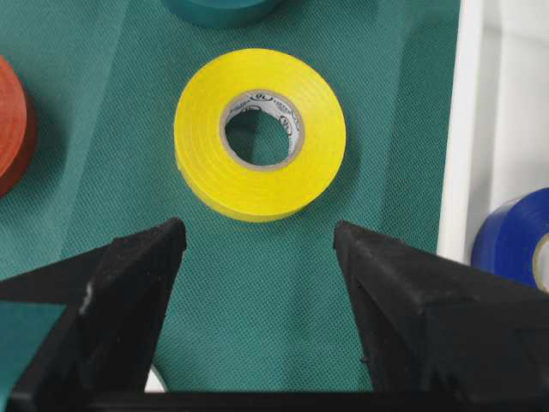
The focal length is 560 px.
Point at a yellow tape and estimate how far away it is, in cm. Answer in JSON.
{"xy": [249, 79], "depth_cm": 23.8}
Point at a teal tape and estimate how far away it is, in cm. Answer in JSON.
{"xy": [208, 13], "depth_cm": 24.6}
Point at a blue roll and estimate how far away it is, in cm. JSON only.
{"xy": [511, 242], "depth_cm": 24.4}
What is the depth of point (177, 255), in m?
0.147
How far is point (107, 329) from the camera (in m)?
0.100
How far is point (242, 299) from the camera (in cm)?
23.9
